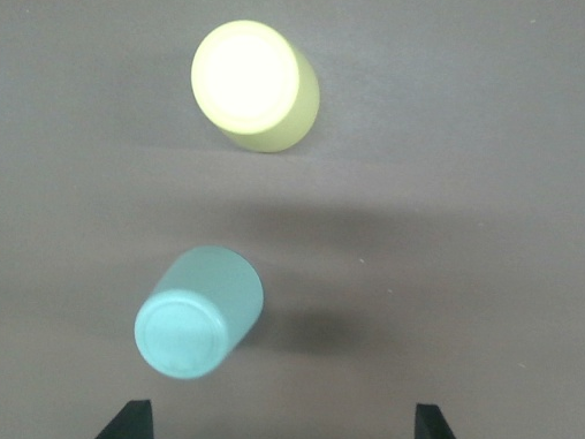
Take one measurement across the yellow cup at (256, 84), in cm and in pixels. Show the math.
True size ~ 5.7 cm
Edge pixels: (216, 125), (293, 47)
Size in the image = sqrt((293 - 216)**2 + (125 - 47)**2) = 110 px
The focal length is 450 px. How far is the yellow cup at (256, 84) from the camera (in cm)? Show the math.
Distance = focal length * true size / size in the image = 450 * 5.7 / 110 = 23.3 cm
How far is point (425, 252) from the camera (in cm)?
33.1
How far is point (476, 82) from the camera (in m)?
0.305
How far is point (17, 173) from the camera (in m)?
0.324
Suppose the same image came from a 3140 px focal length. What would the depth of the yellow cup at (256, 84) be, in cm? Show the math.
Distance = focal length * true size / size in the image = 3140 * 5.7 / 110 = 162.7 cm
